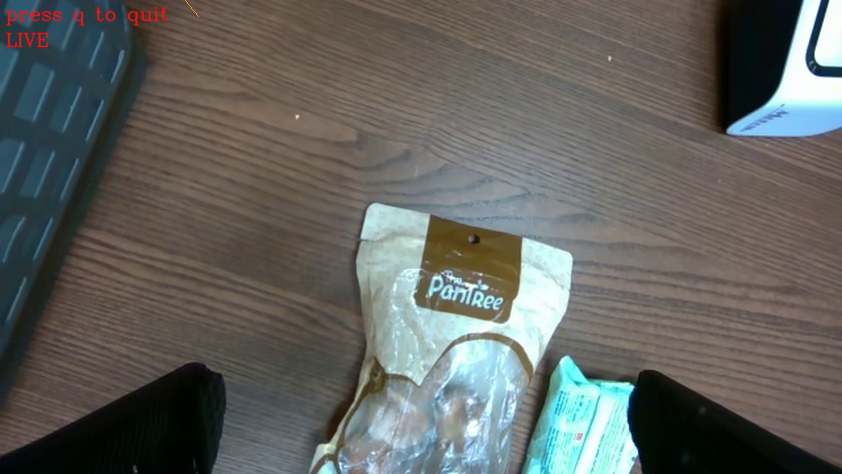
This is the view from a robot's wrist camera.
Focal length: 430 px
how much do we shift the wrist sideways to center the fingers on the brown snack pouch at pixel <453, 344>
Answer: Right: 2.1 centimeters.
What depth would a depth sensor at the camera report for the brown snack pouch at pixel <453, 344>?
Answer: 28.3 centimeters.
